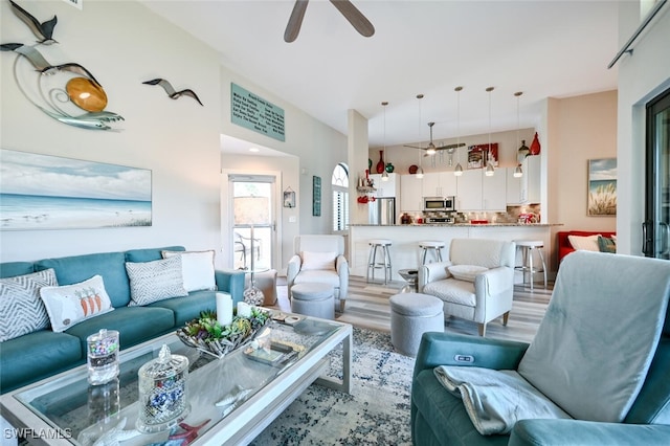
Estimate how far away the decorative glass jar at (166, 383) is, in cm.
109.0
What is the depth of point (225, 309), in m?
1.557
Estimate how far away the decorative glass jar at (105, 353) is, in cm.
130.8
